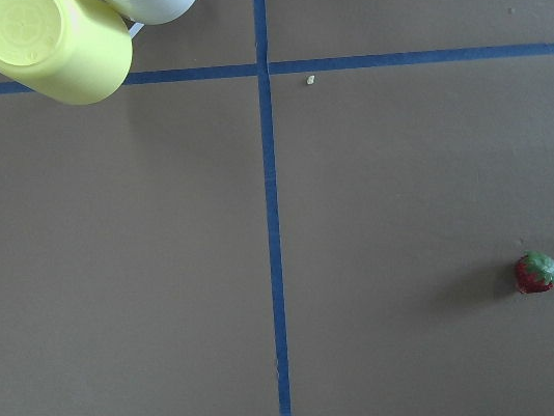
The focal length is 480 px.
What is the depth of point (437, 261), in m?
0.41
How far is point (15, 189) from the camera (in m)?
0.42
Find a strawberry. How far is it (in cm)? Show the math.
Location: (537, 271)
Opposite edges: (536, 252), (539, 291)
Size in the image = sqrt((539 - 536)^2 + (291 - 252)^2) = 39 px
Physical size: about 3.1 cm
Depth = focal length * physical size / size in the image = 480 * 3.1 / 39 = 38.2 cm
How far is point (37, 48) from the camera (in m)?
0.25
